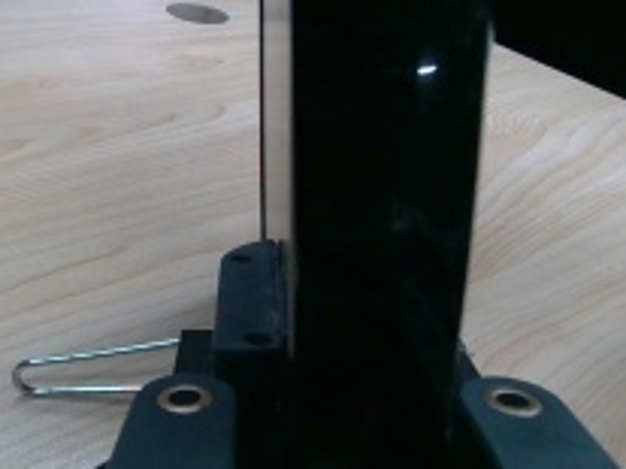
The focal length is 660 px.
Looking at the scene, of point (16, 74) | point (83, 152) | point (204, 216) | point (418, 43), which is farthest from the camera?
point (16, 74)

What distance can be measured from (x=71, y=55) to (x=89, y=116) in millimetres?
82

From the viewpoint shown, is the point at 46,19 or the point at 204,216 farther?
the point at 46,19

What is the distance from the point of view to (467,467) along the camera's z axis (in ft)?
0.240

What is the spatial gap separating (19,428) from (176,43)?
0.330 meters

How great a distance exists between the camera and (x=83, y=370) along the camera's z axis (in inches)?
7.67

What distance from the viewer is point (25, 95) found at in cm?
33.5

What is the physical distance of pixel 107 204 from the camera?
271 mm

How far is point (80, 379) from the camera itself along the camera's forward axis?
0.628ft

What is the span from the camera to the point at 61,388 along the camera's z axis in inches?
7.35

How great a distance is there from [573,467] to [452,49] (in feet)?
0.135

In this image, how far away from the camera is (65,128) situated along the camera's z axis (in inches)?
12.37

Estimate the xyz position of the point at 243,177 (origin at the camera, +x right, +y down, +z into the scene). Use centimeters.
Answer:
(-3.4, -2.7, 31.4)

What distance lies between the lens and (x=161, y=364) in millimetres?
204

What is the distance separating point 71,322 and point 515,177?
0.266 m

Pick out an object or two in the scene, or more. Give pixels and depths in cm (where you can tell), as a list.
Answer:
- plate [376,137]: 5.8 cm
- bent wire clip [86,367]

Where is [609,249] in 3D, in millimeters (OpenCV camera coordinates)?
(144, 8, 337)

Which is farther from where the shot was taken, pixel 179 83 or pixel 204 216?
pixel 179 83
